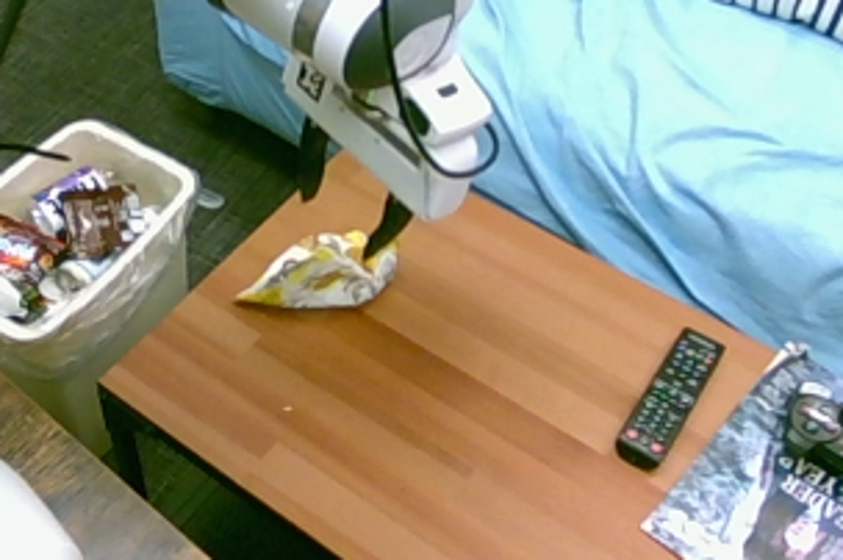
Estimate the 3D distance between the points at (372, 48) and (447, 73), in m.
0.145
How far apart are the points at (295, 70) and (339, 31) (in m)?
0.233
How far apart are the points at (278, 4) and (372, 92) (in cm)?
13.8
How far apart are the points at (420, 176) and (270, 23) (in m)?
0.195
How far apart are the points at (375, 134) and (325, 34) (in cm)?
18.5
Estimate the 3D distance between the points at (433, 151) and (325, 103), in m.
0.133
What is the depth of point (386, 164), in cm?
90.4
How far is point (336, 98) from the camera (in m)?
0.927
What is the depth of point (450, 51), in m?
0.843
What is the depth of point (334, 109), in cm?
93.5
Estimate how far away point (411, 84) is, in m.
0.835
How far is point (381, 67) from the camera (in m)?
0.741
